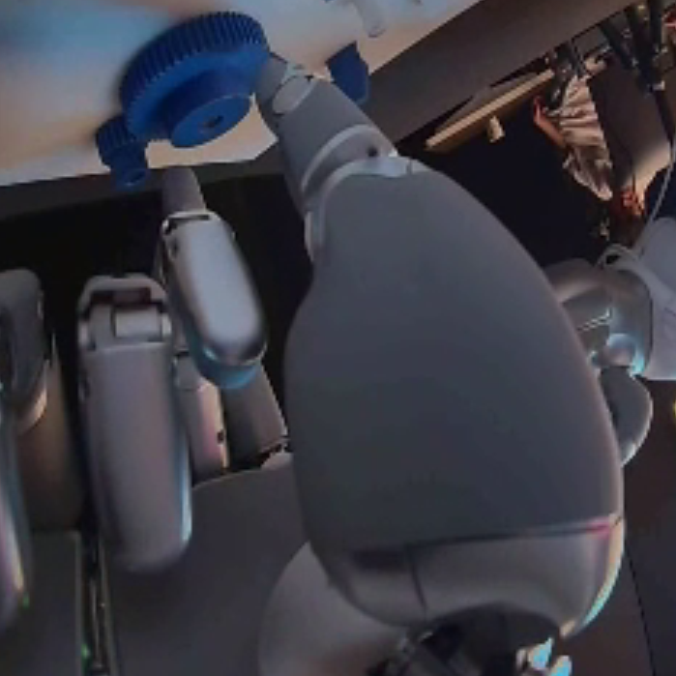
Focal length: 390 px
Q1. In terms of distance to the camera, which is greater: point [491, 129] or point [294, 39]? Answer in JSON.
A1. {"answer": "point [491, 129]"}

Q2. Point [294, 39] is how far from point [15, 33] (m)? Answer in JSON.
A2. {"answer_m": 0.117}

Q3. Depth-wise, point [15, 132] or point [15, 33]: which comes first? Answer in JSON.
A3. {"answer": "point [15, 33]"}

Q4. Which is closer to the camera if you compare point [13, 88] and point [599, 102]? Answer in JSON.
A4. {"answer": "point [13, 88]"}

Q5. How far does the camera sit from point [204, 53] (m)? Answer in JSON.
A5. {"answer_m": 0.106}

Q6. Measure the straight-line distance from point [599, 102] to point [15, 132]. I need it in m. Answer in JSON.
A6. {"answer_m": 1.553}

